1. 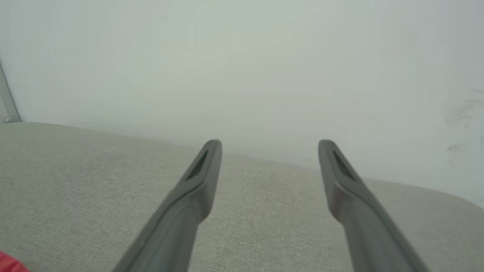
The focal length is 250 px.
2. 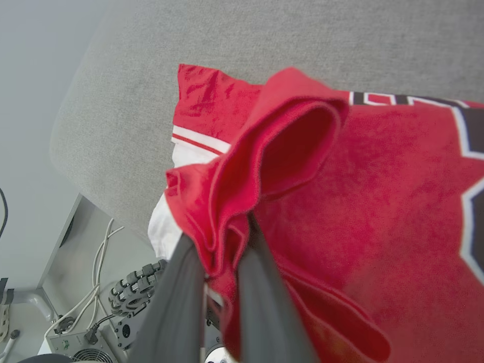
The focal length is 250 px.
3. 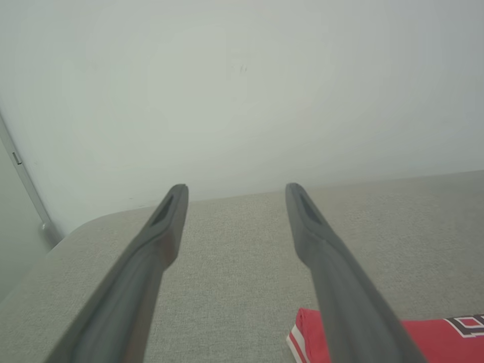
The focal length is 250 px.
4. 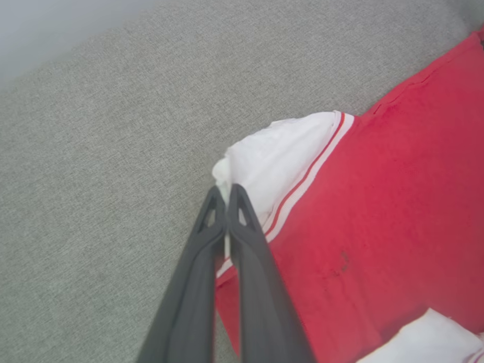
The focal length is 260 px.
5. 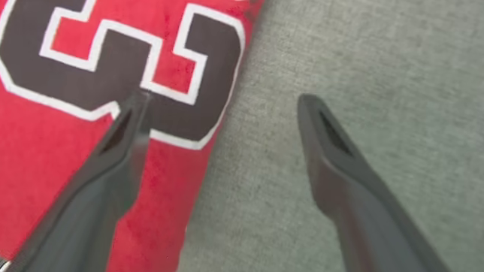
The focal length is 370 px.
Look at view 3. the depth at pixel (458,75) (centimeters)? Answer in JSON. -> {"answer_cm": 60.5}
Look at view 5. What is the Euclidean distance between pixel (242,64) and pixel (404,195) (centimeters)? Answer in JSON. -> {"answer_cm": 7.3}
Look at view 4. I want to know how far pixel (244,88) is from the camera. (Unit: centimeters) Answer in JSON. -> {"answer_cm": 23.9}
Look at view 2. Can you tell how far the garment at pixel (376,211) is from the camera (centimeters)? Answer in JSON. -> {"answer_cm": 14.3}
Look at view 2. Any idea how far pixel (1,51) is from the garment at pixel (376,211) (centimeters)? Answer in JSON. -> {"answer_cm": 83.0}
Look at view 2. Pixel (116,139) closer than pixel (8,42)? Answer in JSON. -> {"answer": true}
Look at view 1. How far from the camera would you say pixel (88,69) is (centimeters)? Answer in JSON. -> {"answer_cm": 77.4}
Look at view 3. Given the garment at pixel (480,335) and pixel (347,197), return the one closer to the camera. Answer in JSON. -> {"answer": "garment at pixel (480,335)"}
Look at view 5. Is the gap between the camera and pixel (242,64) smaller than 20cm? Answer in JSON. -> {"answer": true}
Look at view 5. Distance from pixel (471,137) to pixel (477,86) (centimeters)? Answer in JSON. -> {"answer_cm": 1.7}
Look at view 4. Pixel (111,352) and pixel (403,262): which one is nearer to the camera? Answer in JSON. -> {"answer": "pixel (111,352)"}
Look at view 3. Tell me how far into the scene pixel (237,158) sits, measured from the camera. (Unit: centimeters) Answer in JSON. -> {"answer_cm": 69.8}
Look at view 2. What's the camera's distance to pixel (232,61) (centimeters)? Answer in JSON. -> {"answer_cm": 23.9}
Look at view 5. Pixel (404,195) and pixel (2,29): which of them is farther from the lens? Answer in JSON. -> {"answer": "pixel (404,195)"}
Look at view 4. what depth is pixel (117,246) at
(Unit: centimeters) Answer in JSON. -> {"answer_cm": 19.6}
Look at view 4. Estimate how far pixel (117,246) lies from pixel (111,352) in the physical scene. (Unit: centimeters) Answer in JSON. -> {"answer_cm": 7.3}
